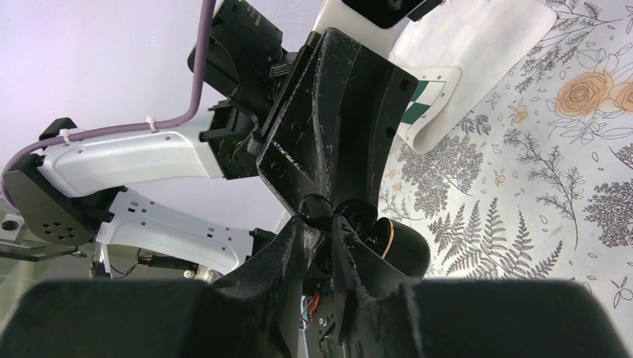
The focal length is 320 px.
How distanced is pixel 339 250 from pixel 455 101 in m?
0.366

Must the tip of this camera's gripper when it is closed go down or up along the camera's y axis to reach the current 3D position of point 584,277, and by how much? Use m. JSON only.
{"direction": "down", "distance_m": 0.049}

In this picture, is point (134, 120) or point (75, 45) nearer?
point (75, 45)

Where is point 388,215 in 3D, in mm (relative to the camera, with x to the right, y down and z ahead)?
(97, 46, 454)

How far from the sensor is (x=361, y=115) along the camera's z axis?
0.691 ft

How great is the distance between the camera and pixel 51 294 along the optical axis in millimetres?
33

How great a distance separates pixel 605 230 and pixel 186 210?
789 millimetres

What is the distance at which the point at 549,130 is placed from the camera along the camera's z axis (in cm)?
28.2

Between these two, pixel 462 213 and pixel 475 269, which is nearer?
pixel 475 269

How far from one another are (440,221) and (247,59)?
10.36 inches

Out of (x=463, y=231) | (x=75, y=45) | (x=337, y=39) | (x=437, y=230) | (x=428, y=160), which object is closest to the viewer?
(x=337, y=39)

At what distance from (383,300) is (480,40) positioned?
17.66 inches

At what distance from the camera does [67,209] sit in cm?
34.9

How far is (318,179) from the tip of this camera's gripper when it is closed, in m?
0.032

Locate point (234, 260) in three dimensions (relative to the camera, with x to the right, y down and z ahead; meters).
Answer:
(-0.124, 0.113, 0.466)

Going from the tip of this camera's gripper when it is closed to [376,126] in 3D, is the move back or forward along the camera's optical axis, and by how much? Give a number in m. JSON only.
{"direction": "forward", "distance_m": 0.049}

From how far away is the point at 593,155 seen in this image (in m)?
0.245

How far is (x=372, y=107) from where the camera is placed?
206mm

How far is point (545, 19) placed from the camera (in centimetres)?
32.2

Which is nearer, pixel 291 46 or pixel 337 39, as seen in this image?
pixel 337 39

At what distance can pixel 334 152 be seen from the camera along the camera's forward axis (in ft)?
0.577

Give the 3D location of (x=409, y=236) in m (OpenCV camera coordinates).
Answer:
(0.041, 0.025, 0.148)

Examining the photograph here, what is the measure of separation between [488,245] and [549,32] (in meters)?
0.218

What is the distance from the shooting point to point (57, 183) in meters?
0.336

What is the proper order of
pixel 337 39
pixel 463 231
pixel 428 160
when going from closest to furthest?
pixel 337 39, pixel 463 231, pixel 428 160

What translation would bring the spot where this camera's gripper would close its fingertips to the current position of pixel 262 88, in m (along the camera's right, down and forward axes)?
(-0.048, -0.099, 0.127)

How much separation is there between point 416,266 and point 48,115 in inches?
30.40
